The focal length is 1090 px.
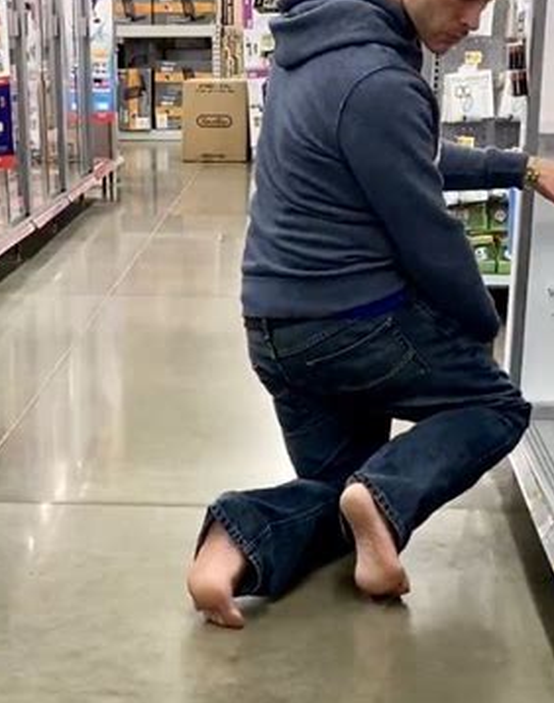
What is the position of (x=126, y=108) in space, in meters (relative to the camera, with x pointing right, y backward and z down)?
(-1.80, -12.95, -2.90)

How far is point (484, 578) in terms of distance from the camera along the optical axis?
2667mm

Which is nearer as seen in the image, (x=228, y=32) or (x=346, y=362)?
(x=346, y=362)

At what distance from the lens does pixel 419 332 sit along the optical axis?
94.0 inches

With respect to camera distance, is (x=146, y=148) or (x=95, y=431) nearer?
(x=95, y=431)

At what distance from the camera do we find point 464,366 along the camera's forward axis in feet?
8.11

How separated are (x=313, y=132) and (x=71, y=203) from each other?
5814 mm

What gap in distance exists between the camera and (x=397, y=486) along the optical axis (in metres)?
2.39

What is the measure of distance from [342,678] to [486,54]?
133 inches

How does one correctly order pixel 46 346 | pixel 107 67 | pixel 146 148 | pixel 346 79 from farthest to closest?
pixel 146 148
pixel 107 67
pixel 46 346
pixel 346 79

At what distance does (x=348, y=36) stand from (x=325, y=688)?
1329mm

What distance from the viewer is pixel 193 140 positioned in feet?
36.1

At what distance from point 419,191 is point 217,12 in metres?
10.8

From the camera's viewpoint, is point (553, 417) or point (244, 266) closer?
point (244, 266)

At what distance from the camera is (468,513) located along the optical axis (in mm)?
3022

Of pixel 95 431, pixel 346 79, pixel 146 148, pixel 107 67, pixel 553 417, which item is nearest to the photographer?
pixel 346 79

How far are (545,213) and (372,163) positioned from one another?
88 cm

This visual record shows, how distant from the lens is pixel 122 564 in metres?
2.75

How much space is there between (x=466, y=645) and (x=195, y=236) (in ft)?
16.0

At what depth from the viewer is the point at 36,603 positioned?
2570 millimetres

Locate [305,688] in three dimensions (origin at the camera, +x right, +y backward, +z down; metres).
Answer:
(0.06, -2.23, 0.67)

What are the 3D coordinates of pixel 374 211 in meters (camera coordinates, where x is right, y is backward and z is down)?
(0.21, -2.30, -0.30)

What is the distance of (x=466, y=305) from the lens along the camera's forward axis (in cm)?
236
